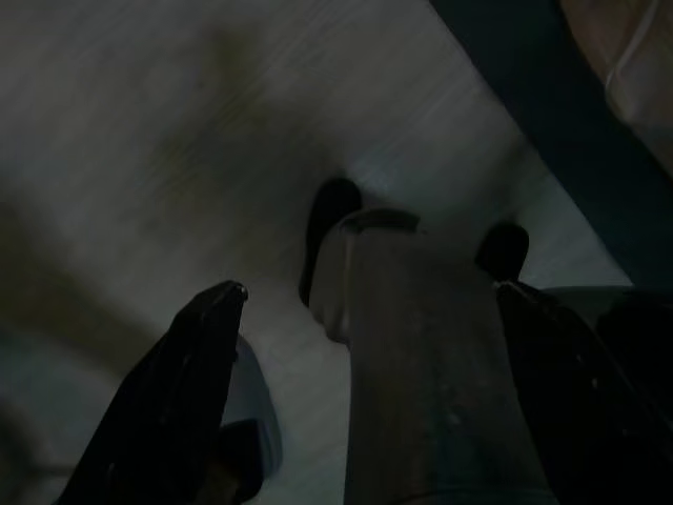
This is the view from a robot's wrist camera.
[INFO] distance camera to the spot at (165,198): 58 centimeters
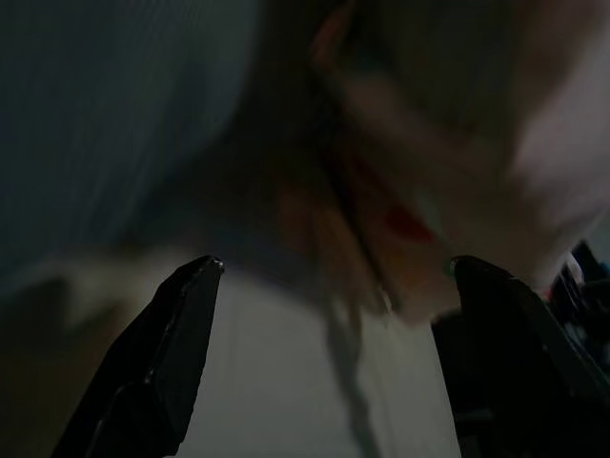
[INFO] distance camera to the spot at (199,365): 9 centimeters
